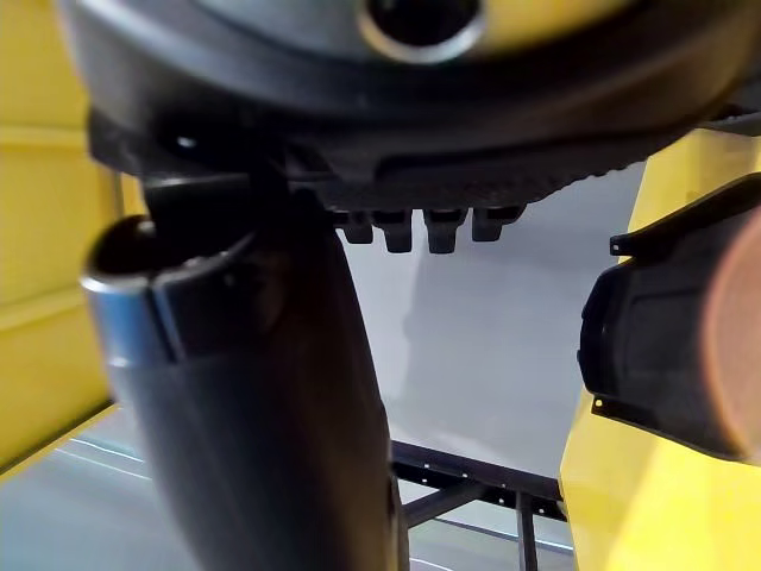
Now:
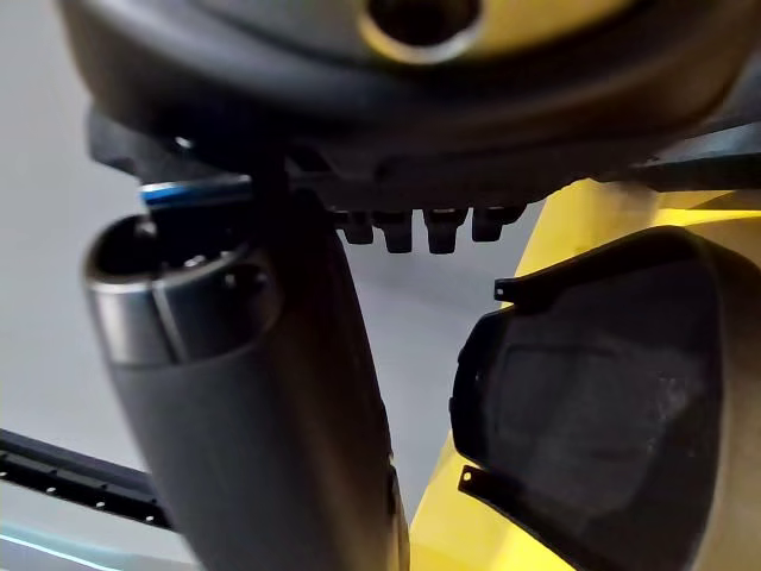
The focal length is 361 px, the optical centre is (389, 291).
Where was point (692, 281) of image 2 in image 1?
out of view
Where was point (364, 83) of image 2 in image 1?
on the gripper
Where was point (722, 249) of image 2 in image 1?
out of view
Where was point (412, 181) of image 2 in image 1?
on the gripper
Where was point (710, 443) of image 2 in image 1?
out of view
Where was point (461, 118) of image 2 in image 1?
on the gripper
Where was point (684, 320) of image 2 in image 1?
out of view
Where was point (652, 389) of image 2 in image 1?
out of view
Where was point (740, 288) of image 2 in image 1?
out of view
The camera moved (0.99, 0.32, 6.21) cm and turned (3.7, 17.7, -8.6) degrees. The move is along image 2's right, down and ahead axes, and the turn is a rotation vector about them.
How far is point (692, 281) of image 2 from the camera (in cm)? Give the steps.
In image 1: out of view, so can't triangulate
Depth by eye ≈ 17.5 cm
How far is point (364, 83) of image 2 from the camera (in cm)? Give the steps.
In image 1: it moves with the camera, so can't triangulate
Depth by eye ≈ 5.0 cm
